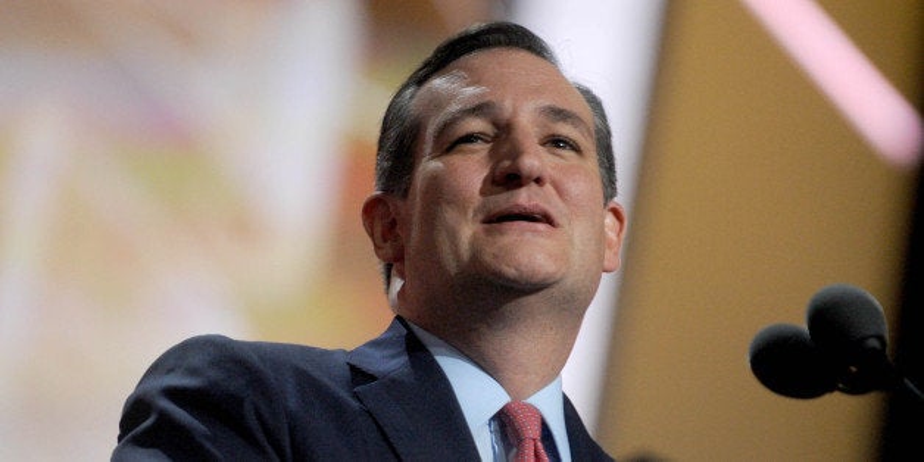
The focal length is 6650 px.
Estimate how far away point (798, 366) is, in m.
4.223
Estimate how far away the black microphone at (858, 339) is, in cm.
418.4
